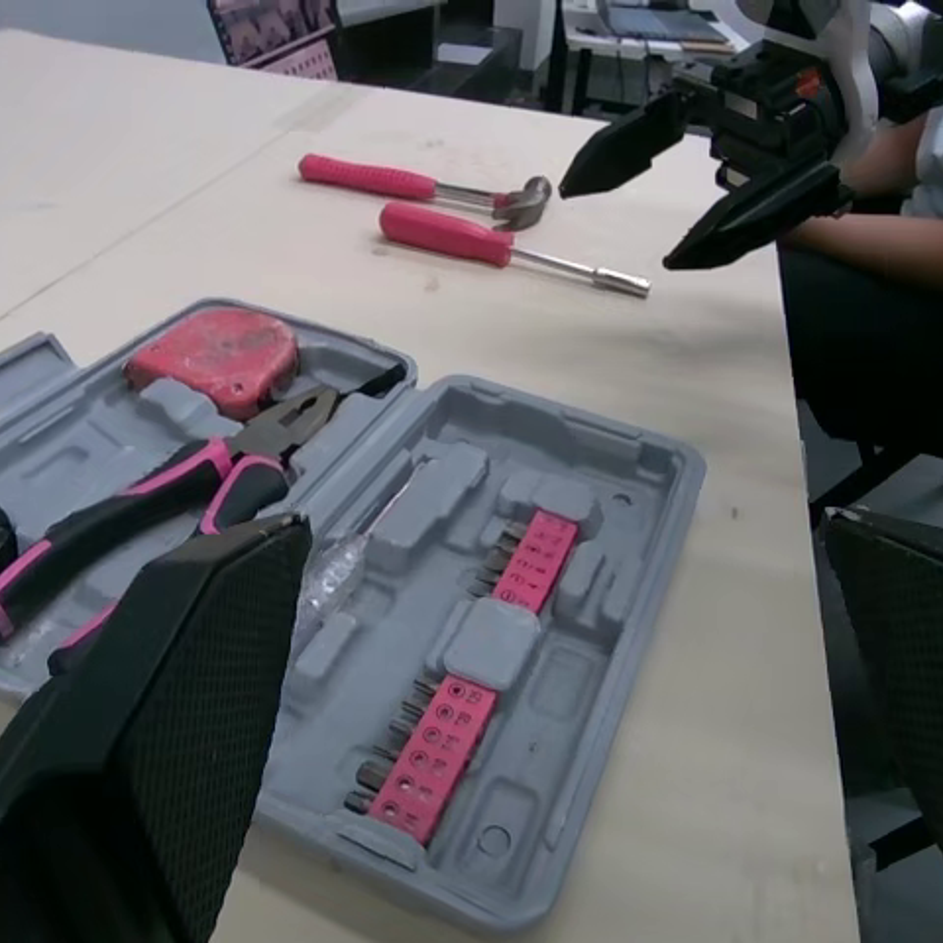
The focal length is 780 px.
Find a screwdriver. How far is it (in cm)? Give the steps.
Pixel: (407, 224)
Endpoints: (380, 217), (648, 284)
Size in the image = √((648 - 380)² + (284 - 217)²) = 276 px
Actual size ≈ 16.8 cm
Depth = focal length · actual size / size in the image = 780 · 16.8 / 276 = 47.5 cm
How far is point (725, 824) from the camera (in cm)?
21.3
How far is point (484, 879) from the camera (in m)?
0.187
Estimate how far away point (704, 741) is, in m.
0.232
